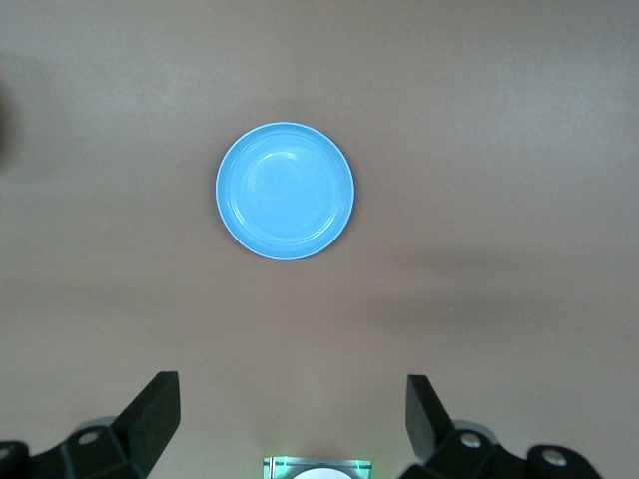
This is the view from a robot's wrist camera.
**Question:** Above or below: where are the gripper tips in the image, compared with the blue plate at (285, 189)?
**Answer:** below

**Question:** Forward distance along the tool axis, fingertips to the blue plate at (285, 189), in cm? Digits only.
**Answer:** 42.4

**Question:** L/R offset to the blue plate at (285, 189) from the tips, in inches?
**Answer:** left 1.6

